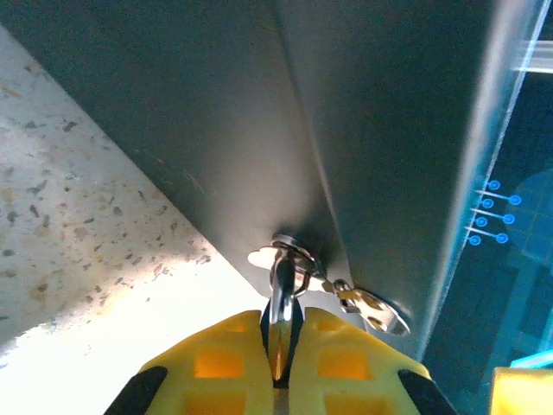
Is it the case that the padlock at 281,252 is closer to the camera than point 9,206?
nope
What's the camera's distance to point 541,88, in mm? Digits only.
625
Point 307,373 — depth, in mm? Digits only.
61
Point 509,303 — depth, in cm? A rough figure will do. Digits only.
58
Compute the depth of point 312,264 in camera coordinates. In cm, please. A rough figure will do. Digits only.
9
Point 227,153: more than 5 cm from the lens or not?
yep
